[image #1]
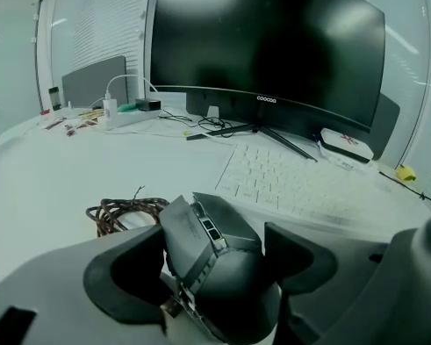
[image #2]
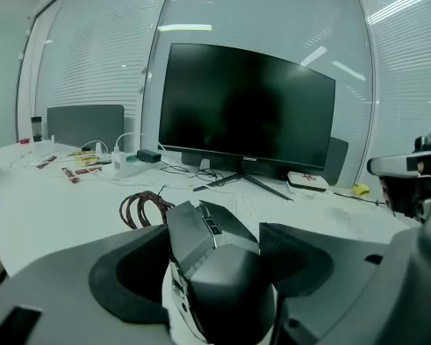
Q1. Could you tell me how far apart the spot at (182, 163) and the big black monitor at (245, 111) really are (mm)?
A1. Just about 333 mm.

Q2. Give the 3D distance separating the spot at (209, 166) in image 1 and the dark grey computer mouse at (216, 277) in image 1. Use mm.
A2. Close to 172 mm.

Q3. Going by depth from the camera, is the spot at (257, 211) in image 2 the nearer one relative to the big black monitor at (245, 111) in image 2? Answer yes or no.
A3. Yes

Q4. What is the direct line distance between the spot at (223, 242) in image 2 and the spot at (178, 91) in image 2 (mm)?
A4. Somewhere around 418 mm.

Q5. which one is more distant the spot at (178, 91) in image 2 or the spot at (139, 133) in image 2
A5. That's the spot at (139, 133) in image 2.

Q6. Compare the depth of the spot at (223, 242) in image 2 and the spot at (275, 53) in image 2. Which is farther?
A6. The spot at (275, 53) in image 2 is further.

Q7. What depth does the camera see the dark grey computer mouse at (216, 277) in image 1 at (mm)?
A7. Somewhere near 73 mm.

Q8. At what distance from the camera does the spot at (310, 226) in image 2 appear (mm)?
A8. Around 270 mm.

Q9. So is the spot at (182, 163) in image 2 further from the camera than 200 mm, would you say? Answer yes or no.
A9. Yes

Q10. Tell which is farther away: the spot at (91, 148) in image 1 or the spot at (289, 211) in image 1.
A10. That would be the spot at (91, 148) in image 1.

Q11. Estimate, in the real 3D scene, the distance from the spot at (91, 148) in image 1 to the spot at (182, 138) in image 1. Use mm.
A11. Looks like 217 mm.

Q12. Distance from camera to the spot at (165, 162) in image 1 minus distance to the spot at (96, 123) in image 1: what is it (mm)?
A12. I'd say -129 mm.

